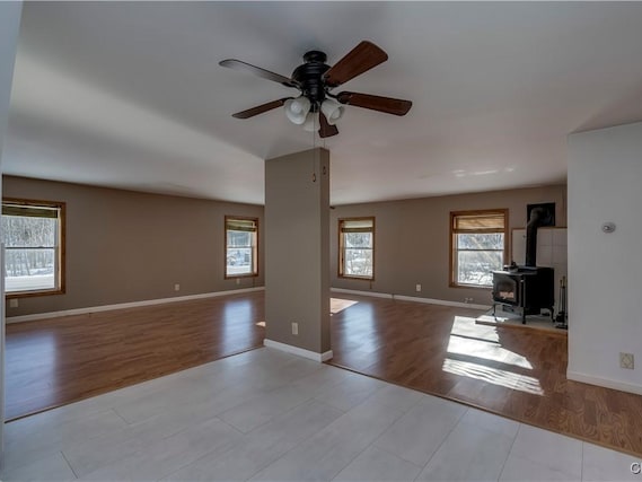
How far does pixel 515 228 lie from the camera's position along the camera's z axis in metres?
6.15

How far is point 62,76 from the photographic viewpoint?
204 centimetres

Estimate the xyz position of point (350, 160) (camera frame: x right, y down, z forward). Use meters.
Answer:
(0.36, -1.00, 4.17)

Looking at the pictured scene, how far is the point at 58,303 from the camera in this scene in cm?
555

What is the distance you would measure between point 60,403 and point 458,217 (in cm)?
668

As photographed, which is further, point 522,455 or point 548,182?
point 548,182

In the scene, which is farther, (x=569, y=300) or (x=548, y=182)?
(x=548, y=182)

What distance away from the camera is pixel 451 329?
497 cm

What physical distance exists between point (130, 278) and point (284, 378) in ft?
15.7

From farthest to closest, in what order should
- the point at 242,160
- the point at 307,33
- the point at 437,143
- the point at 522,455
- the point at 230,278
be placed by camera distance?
the point at 230,278 > the point at 242,160 > the point at 437,143 > the point at 522,455 > the point at 307,33

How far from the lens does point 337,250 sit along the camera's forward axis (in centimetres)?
876

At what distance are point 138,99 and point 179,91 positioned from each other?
1.22 feet

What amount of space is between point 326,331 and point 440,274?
4109mm

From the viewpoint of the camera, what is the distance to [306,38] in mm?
1690

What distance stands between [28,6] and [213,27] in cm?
76

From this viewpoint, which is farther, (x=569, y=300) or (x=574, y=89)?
(x=569, y=300)

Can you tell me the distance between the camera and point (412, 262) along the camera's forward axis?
7.41 metres

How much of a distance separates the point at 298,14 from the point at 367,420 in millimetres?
2511

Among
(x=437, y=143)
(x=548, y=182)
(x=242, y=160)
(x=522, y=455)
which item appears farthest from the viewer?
(x=548, y=182)

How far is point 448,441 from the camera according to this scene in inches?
84.7

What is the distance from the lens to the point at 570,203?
316cm

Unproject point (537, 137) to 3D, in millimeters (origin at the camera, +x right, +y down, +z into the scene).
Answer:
(2094, -1005, 3276)

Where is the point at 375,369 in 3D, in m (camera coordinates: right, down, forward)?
(0.54, 1.29, 3.36)
